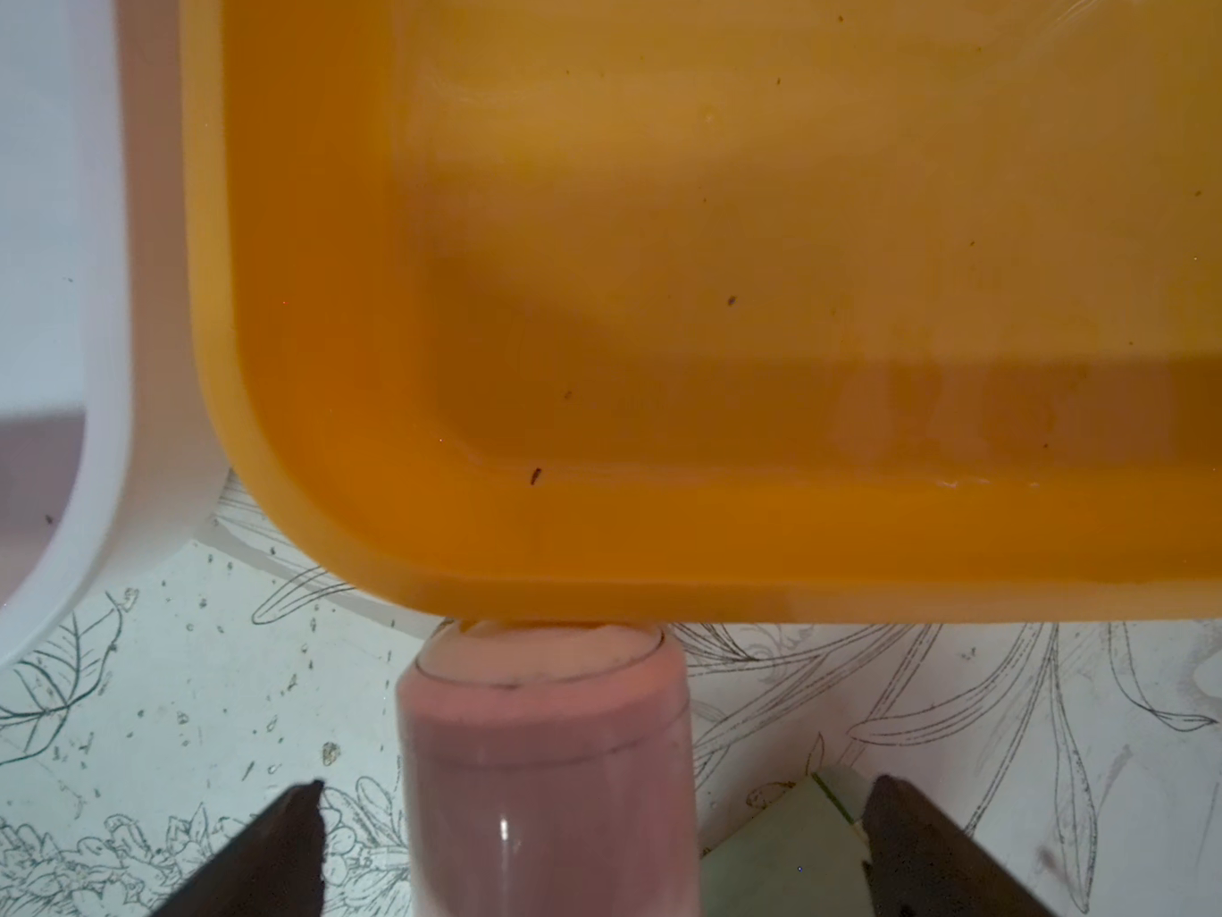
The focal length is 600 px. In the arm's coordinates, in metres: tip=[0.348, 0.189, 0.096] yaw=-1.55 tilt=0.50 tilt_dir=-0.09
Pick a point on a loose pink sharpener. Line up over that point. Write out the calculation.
Loose pink sharpener: pixel (551, 833)
Going straight down, the gripper lands at: (599, 817)
Error right in the image ≈ -0.008 m
Error up in the image ≈ -0.002 m
Image right, in the arm's axes = (cos(yaw), sin(yaw)) = (cos(-1.55), sin(-1.55)) = (0.021, -1.000)
Image up, in the arm's axes = (-sin(yaw), cos(yaw)) = (1.000, 0.021)
Move = error right * image right + error up * image up = -0.008 * (0.021, -1.000) + (-0.002) * (1.000, 0.021) = (-0.002, 0.008) m
New position = tip + move = (0.348, 0.189) + (-0.002, 0.008) = (0.346, 0.197) m
Length of the move = sqrt((-0.002)^2 + 0.008^2) = 0.008 m
Lined up before the move (within 0.02 m)? 0.008 < 0.02, so yes
